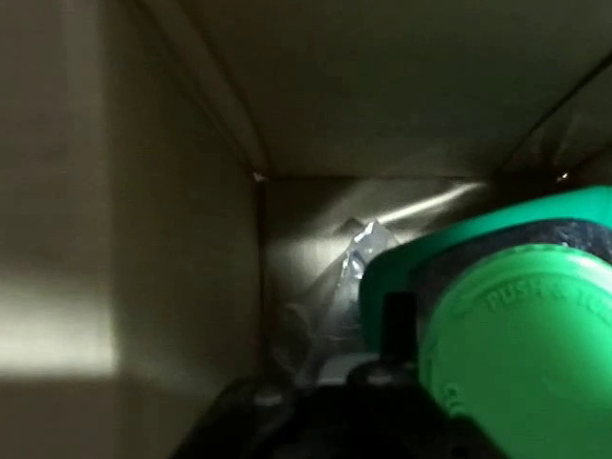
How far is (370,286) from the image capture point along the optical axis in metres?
0.190

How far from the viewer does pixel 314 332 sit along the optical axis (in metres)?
0.328

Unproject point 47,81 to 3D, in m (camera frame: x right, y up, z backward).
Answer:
(-0.048, 0.027, -0.141)

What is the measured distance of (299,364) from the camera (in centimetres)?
32.5

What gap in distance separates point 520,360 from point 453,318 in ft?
0.056

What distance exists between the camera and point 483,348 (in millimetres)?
147

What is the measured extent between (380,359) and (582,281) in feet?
0.164

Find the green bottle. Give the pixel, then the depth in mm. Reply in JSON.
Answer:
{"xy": [542, 342], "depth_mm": 143}

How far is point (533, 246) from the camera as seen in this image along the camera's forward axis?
15.1cm

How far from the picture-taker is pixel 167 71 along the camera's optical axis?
0.182m

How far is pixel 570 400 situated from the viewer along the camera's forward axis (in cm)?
14.2

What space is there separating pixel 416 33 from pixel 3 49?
0.087 m

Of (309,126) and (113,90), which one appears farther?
(309,126)

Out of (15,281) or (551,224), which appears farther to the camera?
(551,224)

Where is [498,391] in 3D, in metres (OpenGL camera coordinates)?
(0.041, -0.035, -0.146)

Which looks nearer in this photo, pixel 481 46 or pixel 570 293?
pixel 570 293

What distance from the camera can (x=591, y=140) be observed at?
0.852 feet

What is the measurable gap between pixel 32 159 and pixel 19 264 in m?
0.020
